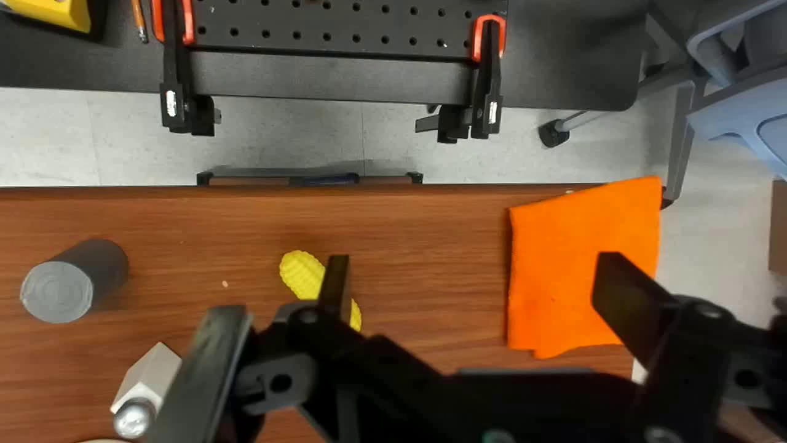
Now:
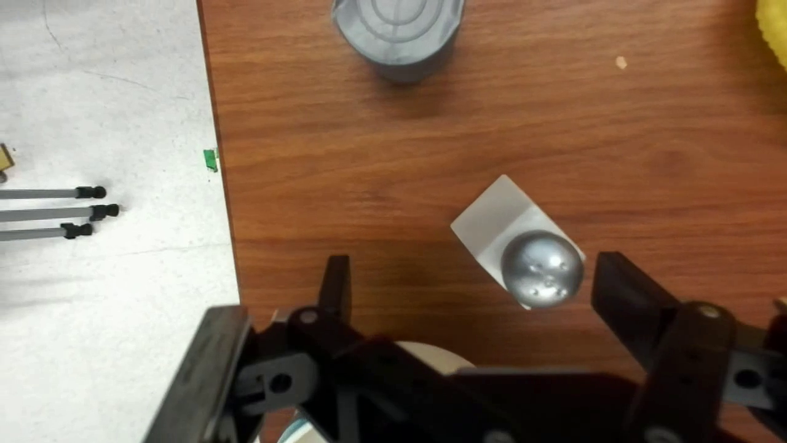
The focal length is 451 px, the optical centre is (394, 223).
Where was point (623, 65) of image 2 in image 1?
[226, 285]
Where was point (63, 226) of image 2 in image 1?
out of view
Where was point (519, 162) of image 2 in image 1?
[169, 334]
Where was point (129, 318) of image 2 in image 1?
out of view
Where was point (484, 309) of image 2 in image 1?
hidden
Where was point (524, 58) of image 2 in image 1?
[168, 280]
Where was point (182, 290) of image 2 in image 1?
out of view
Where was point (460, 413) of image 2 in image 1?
on the gripper
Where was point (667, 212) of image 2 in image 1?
hidden
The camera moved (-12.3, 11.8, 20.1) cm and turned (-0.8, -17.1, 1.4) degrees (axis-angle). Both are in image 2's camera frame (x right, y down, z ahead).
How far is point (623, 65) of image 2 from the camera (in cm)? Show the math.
In image 1: (226, 285)
Lens distortion: small
Without the rotation = (226, 285) rotated by (0.8, 17.1, -1.4) degrees = (369, 277)
Shift in x = 369 - 623 = -254 px
Pixels from centre = 369 - 394 = -25 px
Depth = (focal length · move right - pixels from centre · move ahead) / shift = (451 · (-12.3) - (-25) · 20.1) / (-254) = (-5547.3 - (-502.5)) / (-254) = -5044.8 / (-254) = 19.9 cm
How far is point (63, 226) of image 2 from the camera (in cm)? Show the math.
In image 1: out of view, so can't triangulate
Depth by eye ≈ 92.4 cm
